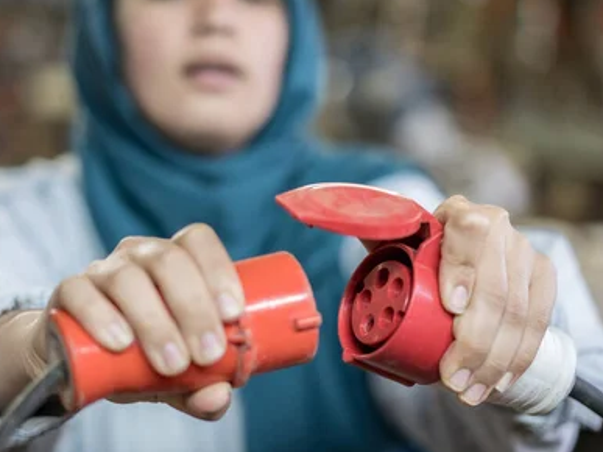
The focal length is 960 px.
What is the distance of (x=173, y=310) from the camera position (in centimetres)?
31

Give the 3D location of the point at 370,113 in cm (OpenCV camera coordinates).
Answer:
(14, -23, 191)

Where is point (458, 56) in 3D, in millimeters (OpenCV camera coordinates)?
(327, -352, 1981)

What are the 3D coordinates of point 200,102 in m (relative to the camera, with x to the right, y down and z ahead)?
(-0.07, -0.09, 0.69)

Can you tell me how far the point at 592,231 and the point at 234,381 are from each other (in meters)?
1.15

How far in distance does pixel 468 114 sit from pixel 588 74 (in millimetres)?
319

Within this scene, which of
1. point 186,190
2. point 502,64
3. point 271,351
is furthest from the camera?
point 502,64

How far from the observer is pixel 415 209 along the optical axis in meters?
0.32

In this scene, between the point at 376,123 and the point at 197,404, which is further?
the point at 376,123

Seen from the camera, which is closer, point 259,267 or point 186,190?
point 259,267

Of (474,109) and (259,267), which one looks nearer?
(259,267)

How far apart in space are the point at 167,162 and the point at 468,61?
1.33 m

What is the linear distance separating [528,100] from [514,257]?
152 centimetres

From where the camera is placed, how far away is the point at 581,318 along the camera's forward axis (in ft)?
1.59

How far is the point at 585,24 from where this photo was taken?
62.3 inches

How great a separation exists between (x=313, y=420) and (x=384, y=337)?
42 centimetres

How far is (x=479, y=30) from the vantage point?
1.90 m

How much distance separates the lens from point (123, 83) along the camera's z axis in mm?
754

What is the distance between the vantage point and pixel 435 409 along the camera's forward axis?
64 centimetres

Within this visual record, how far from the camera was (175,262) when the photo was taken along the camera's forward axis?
0.31 m

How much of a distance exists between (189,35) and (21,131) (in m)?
1.64

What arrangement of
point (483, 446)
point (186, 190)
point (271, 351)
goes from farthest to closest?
point (186, 190) → point (483, 446) → point (271, 351)

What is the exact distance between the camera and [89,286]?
12.5 inches
